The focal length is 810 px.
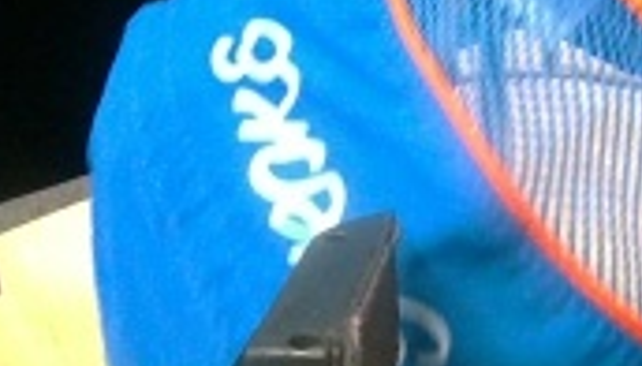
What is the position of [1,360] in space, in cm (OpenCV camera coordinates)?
(-15.8, 9.1, 44.2)

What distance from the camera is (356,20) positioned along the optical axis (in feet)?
0.45

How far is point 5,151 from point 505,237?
1.25 metres

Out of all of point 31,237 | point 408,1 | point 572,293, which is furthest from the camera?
point 31,237

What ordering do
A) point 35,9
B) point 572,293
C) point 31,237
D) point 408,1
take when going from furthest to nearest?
1. point 35,9
2. point 31,237
3. point 408,1
4. point 572,293

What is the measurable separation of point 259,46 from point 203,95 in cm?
1.3

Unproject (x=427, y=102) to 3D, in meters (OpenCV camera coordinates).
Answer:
(0.016, -0.012, 0.119)

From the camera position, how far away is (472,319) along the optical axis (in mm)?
100

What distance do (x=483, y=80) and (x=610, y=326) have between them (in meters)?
0.04

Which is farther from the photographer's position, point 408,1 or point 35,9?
point 35,9

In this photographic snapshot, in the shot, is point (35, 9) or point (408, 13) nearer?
point (408, 13)

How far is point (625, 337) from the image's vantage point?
10.7 centimetres

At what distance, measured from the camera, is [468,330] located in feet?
0.33

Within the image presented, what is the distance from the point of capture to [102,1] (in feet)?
3.97

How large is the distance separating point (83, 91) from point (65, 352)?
2.884ft

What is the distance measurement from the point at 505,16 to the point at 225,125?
0.05 metres

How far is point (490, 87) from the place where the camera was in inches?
4.95

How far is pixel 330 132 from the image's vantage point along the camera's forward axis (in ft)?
0.41

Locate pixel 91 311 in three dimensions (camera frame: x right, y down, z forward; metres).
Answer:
(-0.119, 0.070, 0.460)

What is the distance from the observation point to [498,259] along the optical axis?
0.10m

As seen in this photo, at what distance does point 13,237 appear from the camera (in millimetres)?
526
